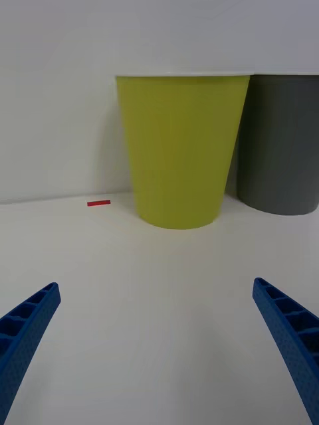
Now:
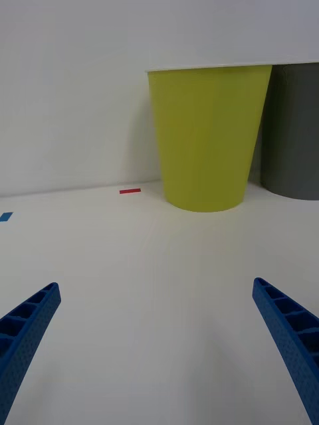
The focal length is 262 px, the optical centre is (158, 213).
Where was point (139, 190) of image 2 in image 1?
[109, 202]
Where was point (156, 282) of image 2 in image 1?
[124, 318]
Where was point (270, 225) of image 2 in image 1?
[248, 244]
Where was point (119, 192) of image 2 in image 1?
[87, 204]
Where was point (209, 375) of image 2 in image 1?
out of view
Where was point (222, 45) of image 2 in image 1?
[198, 51]
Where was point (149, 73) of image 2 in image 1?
[118, 78]
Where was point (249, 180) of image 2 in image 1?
[225, 194]
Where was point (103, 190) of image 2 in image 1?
[69, 203]
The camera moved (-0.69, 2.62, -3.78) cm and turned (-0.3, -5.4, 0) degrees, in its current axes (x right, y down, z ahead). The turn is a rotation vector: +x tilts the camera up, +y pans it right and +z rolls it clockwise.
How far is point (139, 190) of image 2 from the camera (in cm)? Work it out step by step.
Same point in image 1: (109, 202)
Lens distortion: small
Without the rotation = (109, 202) rotated by (0.3, 5.4, 0) degrees = (134, 201)
Parallax in y = 201 - 190 = 11 px
Pixels from centre = 201 - 213 = -12 px
Depth = (focal length × move down - pixels from centre × move ahead) / parallax = (262 × 2.62 - (-12) × (-3.78)) / 11 = (686.44 - 45.36) / 11 = 641.08 / 11 = 58.3 cm
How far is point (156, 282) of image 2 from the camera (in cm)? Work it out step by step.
Same point in image 1: (124, 318)
Lens distortion: small
Without the rotation = (124, 318) rotated by (0.3, 5.4, 0) degrees = (149, 316)
Parallax in y = 316 - 282 = 34 px
Pixels from centre = 316 - 213 = 103 px
Depth = (focal length × move down - pixels from centre × move ahead) / parallax = (262 × 2.62 - 103 × (-3.78)) / 34 = (686.44 - (-389.34)) / 34 = 1075.78 / 34 = 31.6 cm
